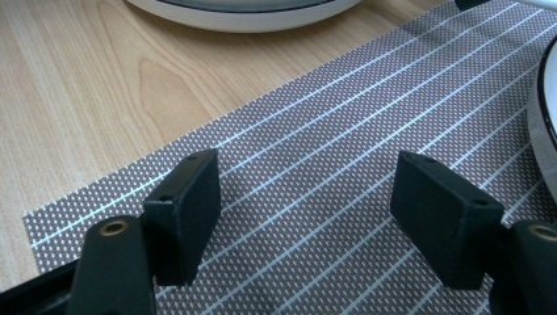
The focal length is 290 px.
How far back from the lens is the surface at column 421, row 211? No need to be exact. ~8 centimeters.
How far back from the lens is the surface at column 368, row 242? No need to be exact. ~10 centimeters.
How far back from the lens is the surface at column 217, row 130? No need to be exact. ~12 centimeters.
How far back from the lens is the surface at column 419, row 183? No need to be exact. ~8 centimeters.
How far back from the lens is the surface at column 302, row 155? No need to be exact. ~12 centimeters.
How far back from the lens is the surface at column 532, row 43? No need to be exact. ~16 centimeters.
